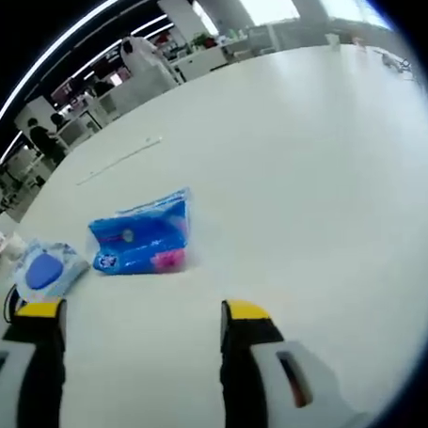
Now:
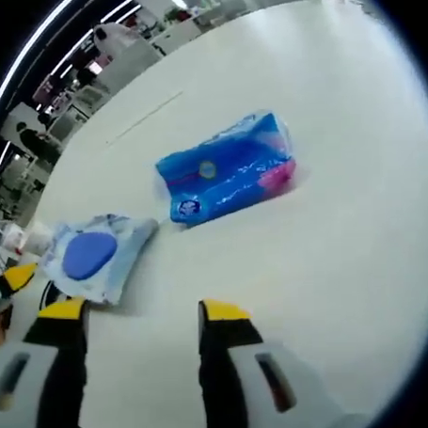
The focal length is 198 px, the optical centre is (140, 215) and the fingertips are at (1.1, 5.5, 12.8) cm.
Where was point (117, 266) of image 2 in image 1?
[55, 288]
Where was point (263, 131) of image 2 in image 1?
[174, 214]
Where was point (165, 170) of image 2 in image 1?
[96, 230]
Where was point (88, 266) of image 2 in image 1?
[40, 281]
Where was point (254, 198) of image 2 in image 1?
[150, 269]
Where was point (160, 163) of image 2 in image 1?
[93, 224]
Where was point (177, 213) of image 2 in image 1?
[98, 263]
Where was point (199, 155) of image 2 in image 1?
[124, 224]
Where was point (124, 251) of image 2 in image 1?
[63, 279]
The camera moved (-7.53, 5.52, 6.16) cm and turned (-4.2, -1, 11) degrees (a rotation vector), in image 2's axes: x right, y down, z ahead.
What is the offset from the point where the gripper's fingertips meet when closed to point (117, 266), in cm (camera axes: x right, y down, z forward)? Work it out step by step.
Same point in image 1: (55, 288)
Lens distortion: too large to triangulate
Estimated depth ≈ 19.8 cm
Right of the camera ≈ -2.4 cm
Down from the camera ≈ 5.3 cm
Offset = (right, down, depth) - fingertips = (-2.4, 5.3, 19.8) - (1.1, 5.5, 12.8) = (-3.5, -0.2, 7.0) cm
Would closing now pinch that exact spot? no
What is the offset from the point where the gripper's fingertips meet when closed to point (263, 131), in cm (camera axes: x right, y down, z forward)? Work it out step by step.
Same point in image 1: (174, 214)
Lens distortion: too large to triangulate
Estimated depth ≈ 14.4 cm
Right of the camera ≈ 11.3 cm
Down from the camera ≈ -7.8 cm
Offset = (right, down, depth) - fingertips = (11.3, -7.8, 14.4) - (1.1, 5.5, 12.8) = (10.2, -13.3, 1.6) cm
Would closing now pinch that exact spot? no
